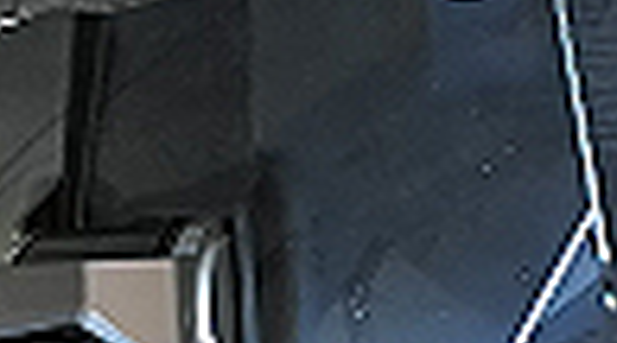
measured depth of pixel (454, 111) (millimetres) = 421
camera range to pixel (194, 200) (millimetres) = 479
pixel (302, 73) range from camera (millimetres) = 457
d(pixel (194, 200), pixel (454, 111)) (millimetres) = 222
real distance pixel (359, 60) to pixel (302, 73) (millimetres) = 46
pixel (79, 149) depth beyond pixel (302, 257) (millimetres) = 95
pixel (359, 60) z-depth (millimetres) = 448
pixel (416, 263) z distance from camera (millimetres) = 401
